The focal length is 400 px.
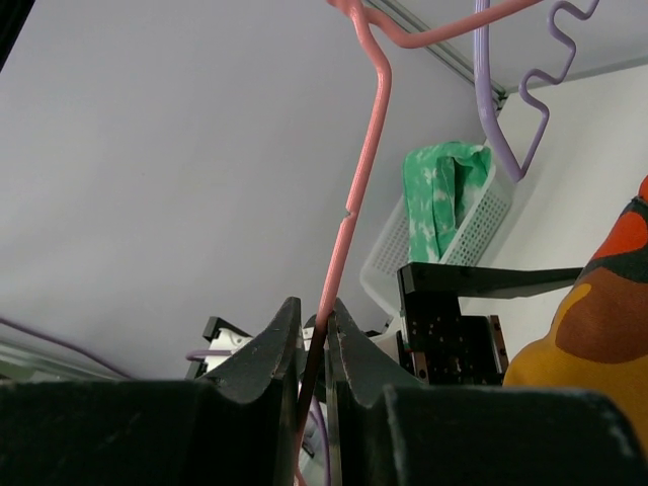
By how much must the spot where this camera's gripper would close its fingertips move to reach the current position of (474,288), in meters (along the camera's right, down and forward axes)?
(0.109, 0.009, 0.127)

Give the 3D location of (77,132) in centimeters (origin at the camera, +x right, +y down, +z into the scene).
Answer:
(-48.0, -22.3, 76.4)

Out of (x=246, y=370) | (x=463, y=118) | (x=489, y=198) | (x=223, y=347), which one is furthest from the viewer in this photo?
(x=463, y=118)

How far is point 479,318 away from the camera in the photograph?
320 millimetres

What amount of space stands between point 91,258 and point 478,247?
0.785 metres

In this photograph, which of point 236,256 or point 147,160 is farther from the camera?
point 236,256

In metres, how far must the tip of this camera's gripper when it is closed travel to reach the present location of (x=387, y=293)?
0.786

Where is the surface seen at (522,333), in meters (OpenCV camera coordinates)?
(0.321, 0.141, 0.635)

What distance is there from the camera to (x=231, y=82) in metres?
0.828

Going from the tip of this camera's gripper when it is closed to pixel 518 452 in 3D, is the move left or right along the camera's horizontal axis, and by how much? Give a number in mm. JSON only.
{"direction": "right", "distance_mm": 19}

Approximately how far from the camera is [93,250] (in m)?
0.815

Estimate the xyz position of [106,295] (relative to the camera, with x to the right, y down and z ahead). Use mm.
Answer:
(-463, 104, 840)

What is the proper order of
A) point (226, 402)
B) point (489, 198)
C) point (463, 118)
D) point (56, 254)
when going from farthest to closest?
point (463, 118) → point (56, 254) → point (489, 198) → point (226, 402)

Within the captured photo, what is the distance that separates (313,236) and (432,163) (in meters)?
0.333

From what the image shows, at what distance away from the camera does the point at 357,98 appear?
0.915 m

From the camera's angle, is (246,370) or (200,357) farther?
(200,357)

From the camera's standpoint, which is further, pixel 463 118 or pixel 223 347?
pixel 463 118

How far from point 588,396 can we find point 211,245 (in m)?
0.892

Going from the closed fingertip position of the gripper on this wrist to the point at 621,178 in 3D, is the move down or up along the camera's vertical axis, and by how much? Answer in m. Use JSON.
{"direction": "up", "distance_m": 0.124}

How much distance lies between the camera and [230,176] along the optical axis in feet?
2.843

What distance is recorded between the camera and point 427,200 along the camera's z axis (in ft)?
2.550

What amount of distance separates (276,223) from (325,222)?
0.386ft

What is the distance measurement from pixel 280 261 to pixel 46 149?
521 millimetres

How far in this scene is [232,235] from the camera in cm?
89.3

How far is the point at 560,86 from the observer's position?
805 mm

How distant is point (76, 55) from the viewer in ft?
2.422

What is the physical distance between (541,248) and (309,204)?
19.34 inches
